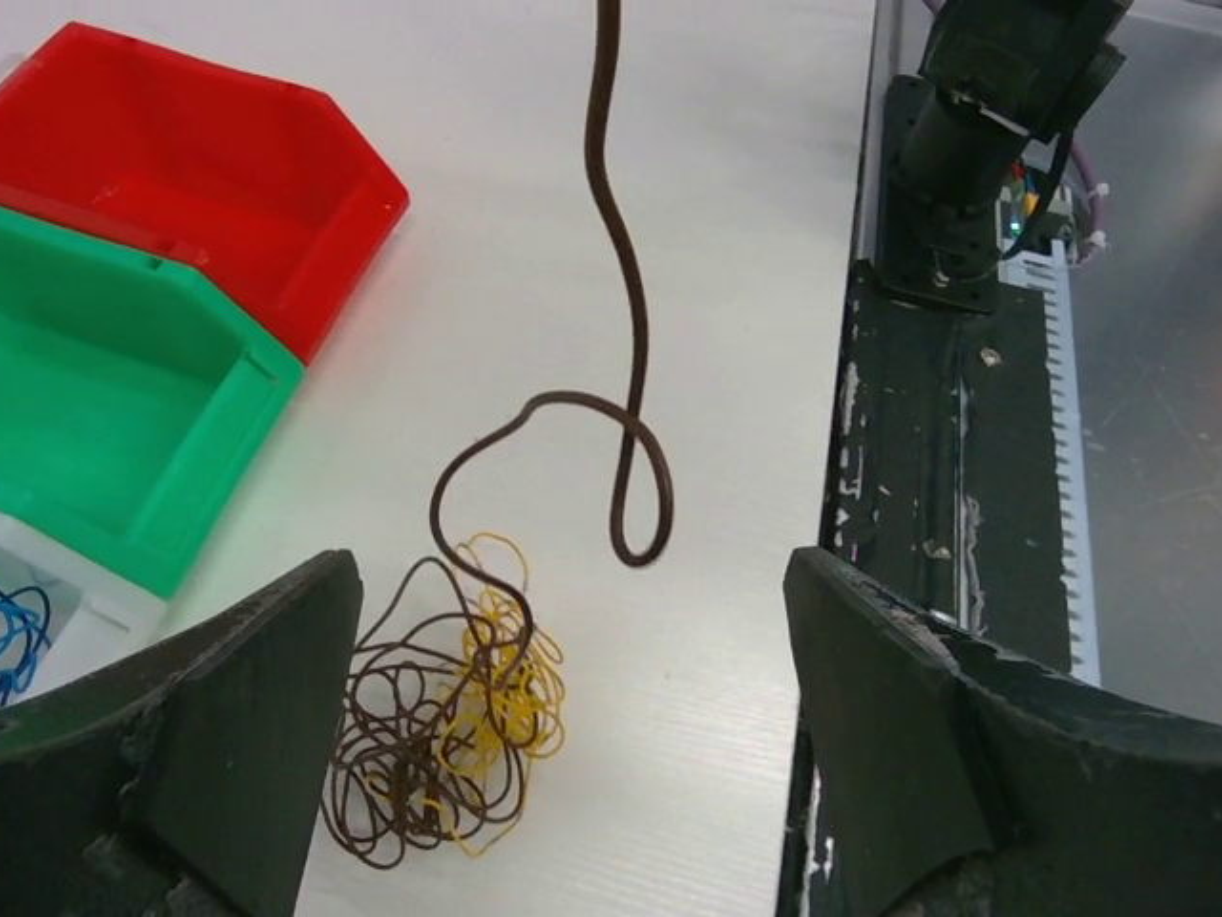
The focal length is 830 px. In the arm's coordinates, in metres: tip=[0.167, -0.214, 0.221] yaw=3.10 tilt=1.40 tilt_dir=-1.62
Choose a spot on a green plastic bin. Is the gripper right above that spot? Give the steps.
Green plastic bin: pixel (20, 363)
Where the gripper would land: (548, 764)
Error right in the picture ≈ -0.261 m
Error up in the picture ≈ 0.182 m
Picture right, in the arm's axes = (cos(yaw), sin(yaw)) = (cos(3.10), sin(3.10)) = (-0.999, 0.042)
Picture up, in the arm's axes = (-sin(yaw), cos(yaw)) = (-0.042, -0.999)
Move = error right · picture right + error up · picture up = -0.261 · (-0.999, 0.042) + 0.182 · (-0.042, -0.999) = (0.253, -0.193) m
New position = tip + move = (0.167, -0.214) + (0.253, -0.193) = (0.420, -0.407) m
Length of the move = √(0.253² + (-0.193)²) = 0.318 m
Lined up (within 0.02 m)? 0.318 ≥ 0.02, so no
